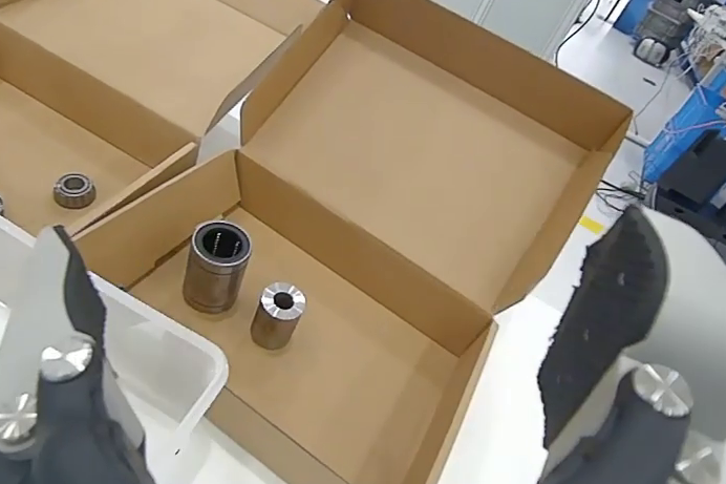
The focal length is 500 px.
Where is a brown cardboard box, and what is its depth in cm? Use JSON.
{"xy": [413, 172], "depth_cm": 50.5}
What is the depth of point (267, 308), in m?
0.411
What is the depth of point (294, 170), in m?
0.511
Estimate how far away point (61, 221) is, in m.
0.470
